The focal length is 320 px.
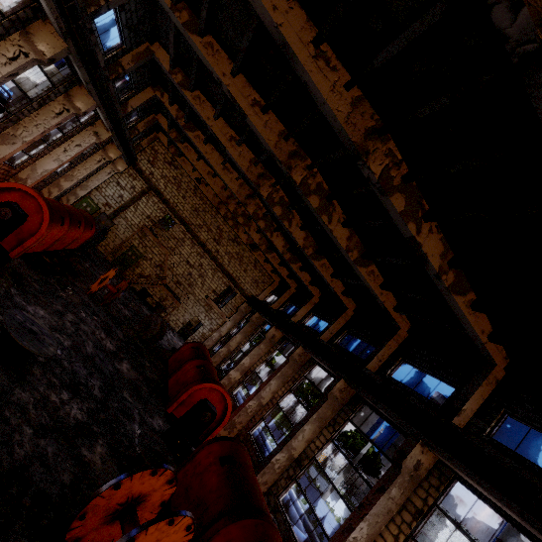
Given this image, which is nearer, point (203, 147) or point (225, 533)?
point (225, 533)

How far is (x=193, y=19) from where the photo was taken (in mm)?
10832

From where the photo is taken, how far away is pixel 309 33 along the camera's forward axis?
7.65m

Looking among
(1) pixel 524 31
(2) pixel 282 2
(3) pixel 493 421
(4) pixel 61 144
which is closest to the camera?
(1) pixel 524 31

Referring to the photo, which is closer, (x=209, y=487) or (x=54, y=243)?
(x=209, y=487)

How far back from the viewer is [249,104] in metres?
11.8

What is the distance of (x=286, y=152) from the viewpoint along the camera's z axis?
12.4 m

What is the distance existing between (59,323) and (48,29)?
9748 mm

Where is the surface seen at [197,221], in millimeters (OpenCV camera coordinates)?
(-6859, -4727, 29218)

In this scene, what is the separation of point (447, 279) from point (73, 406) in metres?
11.4

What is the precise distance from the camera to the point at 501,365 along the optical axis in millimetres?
10852

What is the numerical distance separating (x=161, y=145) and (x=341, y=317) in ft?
70.5

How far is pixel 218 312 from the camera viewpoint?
101ft

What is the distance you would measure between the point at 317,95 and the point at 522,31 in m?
4.71

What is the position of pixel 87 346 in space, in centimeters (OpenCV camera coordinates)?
(-691, 278, 1206)

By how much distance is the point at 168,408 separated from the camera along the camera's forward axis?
45.2ft

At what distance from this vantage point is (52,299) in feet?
40.3

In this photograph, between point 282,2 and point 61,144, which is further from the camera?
point 61,144

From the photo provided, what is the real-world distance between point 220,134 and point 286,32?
29.5 ft

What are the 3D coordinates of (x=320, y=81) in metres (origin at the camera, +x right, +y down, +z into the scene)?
(1.26, -4.88, 7.86)

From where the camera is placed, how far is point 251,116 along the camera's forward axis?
11.8 meters

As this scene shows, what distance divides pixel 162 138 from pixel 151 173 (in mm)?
3295

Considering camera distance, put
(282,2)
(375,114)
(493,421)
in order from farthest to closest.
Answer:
(493,421), (375,114), (282,2)
